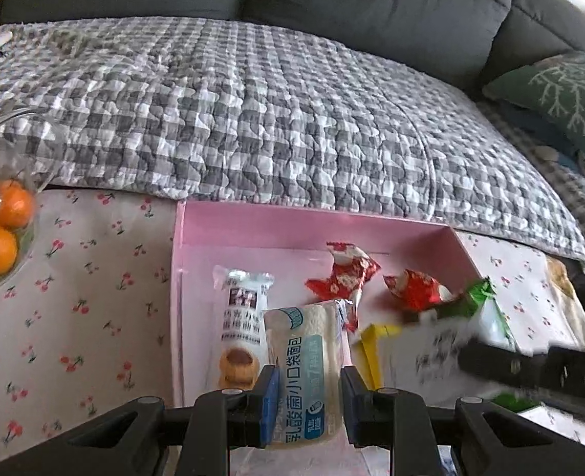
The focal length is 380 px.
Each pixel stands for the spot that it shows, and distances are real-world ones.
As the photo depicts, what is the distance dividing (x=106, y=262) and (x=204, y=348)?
115 millimetres

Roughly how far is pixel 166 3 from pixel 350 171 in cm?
60.2

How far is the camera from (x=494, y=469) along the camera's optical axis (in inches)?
2.14

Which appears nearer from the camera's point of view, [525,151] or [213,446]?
[213,446]

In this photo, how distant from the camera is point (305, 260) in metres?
0.33

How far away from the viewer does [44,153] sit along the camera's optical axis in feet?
0.98

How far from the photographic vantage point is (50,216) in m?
0.30

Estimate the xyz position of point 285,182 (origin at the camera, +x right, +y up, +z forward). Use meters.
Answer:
(-0.007, 0.051, 0.347)

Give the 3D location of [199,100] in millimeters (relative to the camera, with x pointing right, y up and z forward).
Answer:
(-91, 137, 350)

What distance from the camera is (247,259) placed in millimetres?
311

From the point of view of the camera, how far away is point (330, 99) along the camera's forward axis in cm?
43.3

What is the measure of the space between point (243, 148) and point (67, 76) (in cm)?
22.9

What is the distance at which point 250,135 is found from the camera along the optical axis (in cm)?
35.0

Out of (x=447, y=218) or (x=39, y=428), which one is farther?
(x=447, y=218)

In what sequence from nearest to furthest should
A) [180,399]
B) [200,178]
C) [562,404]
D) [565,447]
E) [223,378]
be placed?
[565,447] → [562,404] → [180,399] → [223,378] → [200,178]

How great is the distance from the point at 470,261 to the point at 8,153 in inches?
16.17

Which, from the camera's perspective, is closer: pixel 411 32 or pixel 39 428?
pixel 39 428

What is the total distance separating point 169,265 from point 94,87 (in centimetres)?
21.6

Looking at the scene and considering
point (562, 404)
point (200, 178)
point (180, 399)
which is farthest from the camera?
point (200, 178)

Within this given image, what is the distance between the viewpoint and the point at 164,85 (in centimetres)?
35.5

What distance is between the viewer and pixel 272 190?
1.126 feet

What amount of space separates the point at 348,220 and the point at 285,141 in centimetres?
10.1

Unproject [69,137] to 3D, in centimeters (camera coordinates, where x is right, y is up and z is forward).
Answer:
(-20.9, 10.1, 30.8)
